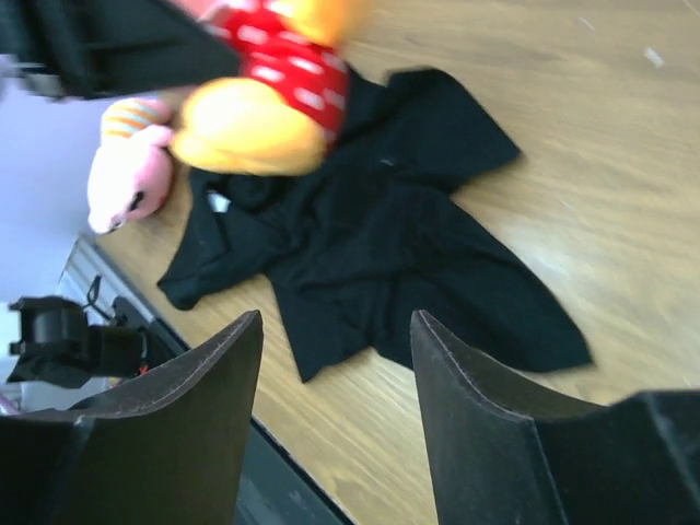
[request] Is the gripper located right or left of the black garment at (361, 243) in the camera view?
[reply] left
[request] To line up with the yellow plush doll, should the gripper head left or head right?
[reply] left
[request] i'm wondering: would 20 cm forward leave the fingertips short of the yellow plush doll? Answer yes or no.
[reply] no
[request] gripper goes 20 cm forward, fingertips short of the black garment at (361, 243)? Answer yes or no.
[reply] no
